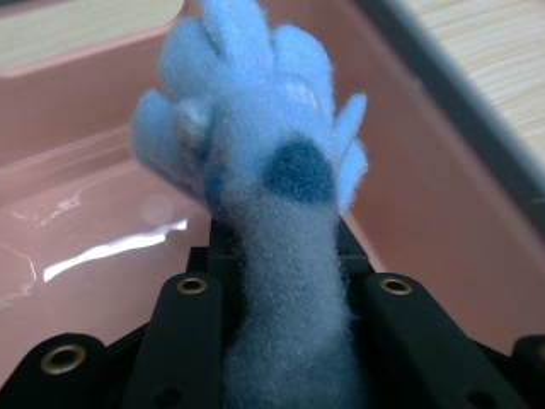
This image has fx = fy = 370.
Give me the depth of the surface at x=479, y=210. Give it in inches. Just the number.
5.1

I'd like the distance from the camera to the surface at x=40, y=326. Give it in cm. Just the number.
15.0

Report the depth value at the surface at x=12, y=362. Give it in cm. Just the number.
14.3

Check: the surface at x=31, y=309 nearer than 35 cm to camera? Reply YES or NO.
YES.

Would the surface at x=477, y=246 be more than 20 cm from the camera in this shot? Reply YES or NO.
NO.

